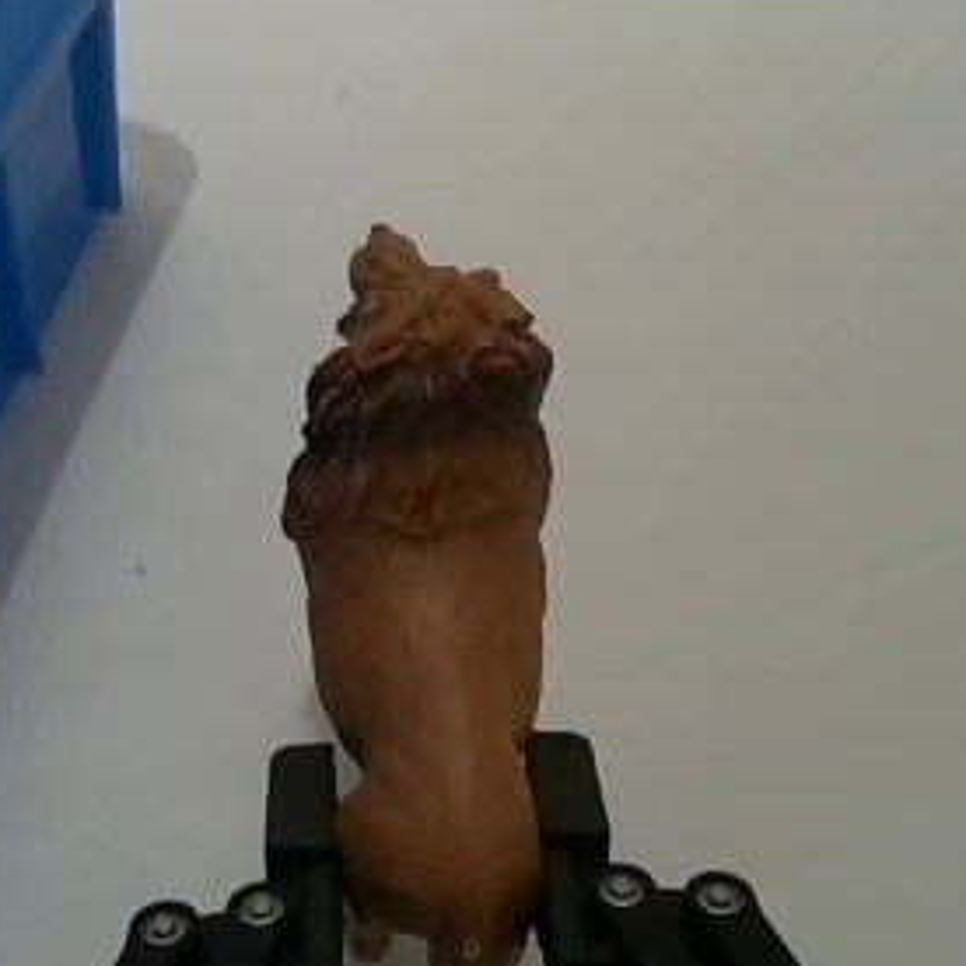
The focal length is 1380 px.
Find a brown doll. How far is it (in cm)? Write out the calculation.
Position in the image: (418, 481)
Endpoints: (405, 928), (423, 256)
Apparent size = sqrt((423 - 405)^2 + (928 - 256)^2) = 672 px
Physical size ≈ 8.0 cm
Depth = focal length * physical size / apparent size = 1380 * 8.0 / 672 = 16.4 cm
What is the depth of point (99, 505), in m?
0.242
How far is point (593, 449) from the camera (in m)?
0.263
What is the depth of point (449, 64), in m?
0.336
